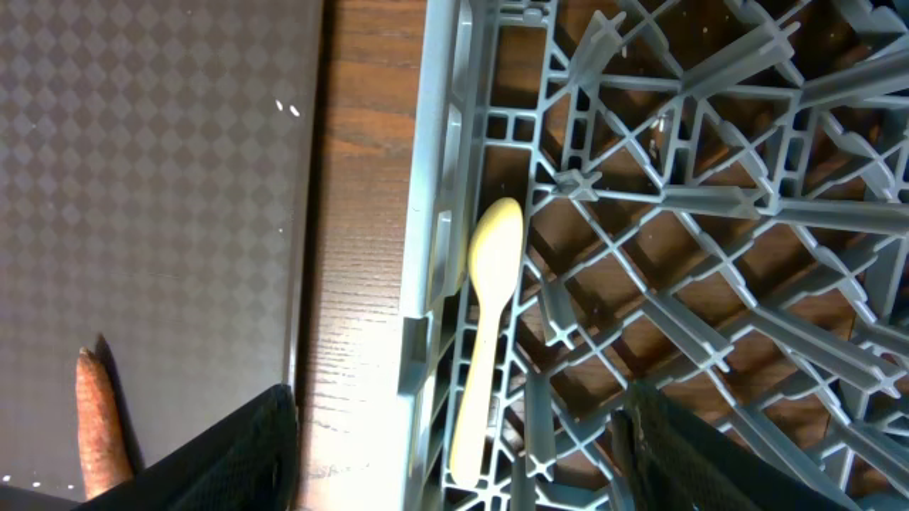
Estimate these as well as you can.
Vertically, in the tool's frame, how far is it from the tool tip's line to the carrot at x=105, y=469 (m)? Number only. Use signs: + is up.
-0.181
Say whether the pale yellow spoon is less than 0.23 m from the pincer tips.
Yes.
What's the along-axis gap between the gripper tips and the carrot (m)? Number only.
0.139
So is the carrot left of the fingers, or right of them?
left
